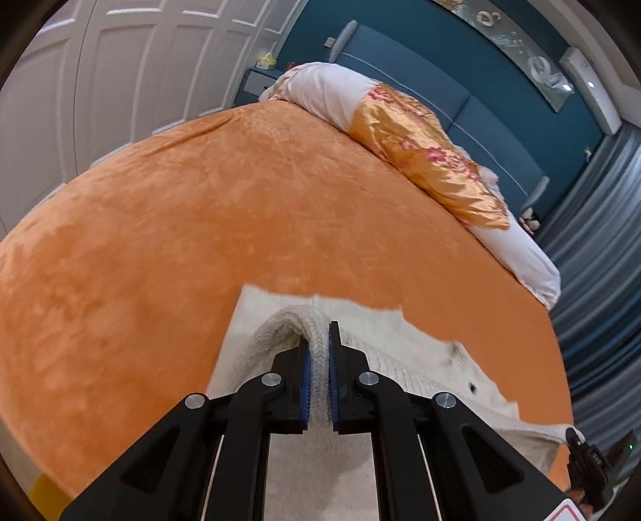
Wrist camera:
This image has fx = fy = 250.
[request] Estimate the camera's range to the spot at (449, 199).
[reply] 79.6 cm
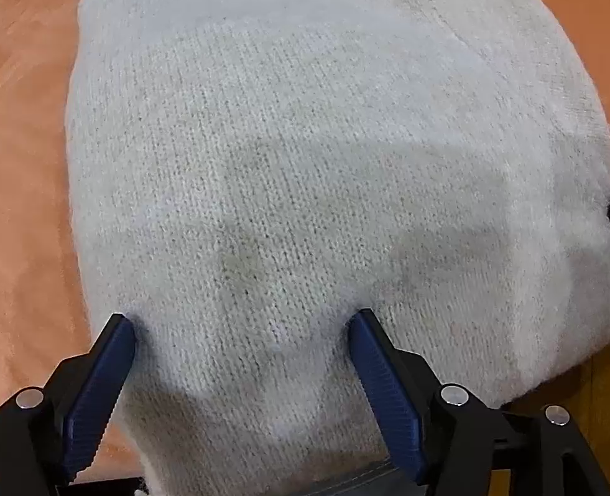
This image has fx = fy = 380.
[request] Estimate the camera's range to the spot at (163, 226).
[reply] 11.3 cm
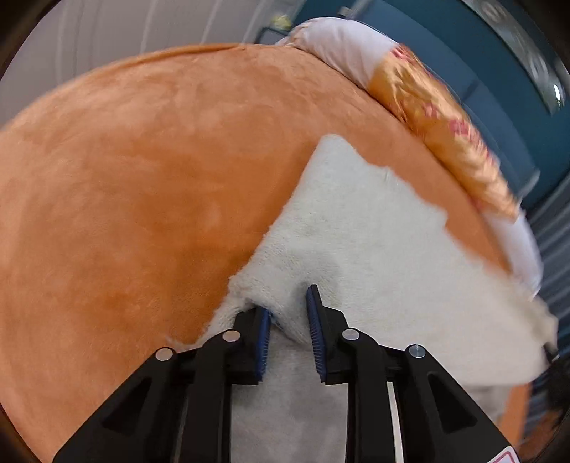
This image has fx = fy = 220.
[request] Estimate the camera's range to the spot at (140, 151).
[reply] 13.5 cm
